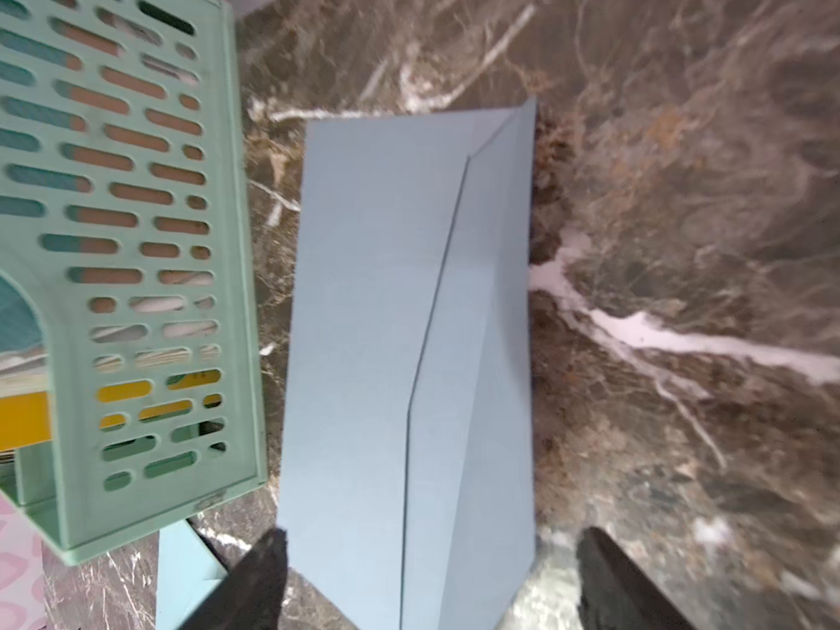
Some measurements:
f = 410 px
1. Which horizontal direction in the frame leads the green file organizer at pixel (49, 109) to the grey envelope?
Right.
2. Moving the grey envelope toward the green file organizer at pixel (49, 109): up or down, as seen in the picture?
Up.
3. Does moving the gripper forward 41 mm result in the fingertips stopping short of the grey envelope? (yes/no)
Yes.
4. Will the fingertips go beyond the green file organizer at pixel (49, 109) if the gripper is pushed forward 190 mm? (yes/no)
Yes.
